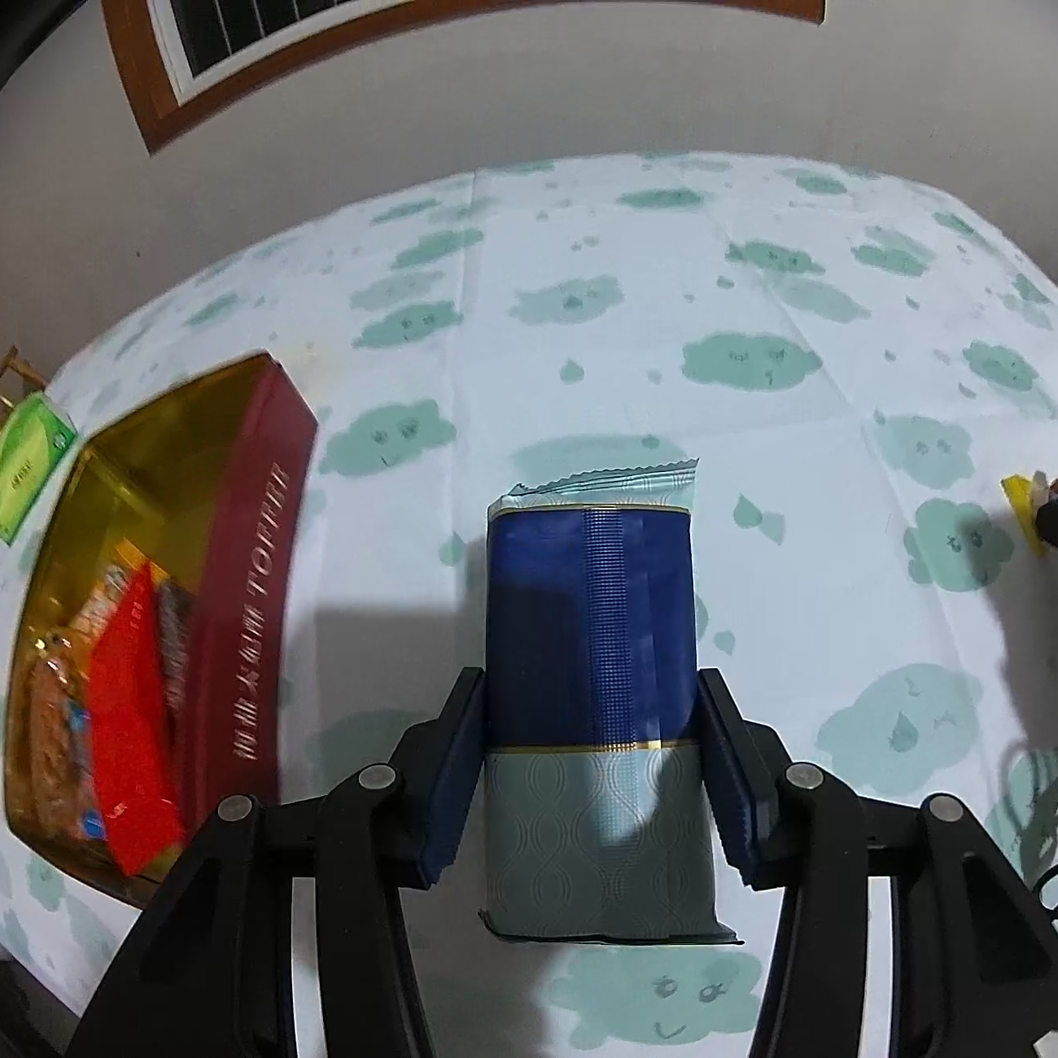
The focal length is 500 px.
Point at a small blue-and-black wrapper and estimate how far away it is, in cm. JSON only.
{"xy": [596, 817], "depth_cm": 9.2}
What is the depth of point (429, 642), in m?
0.168
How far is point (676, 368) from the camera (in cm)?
22.4
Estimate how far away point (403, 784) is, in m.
0.075
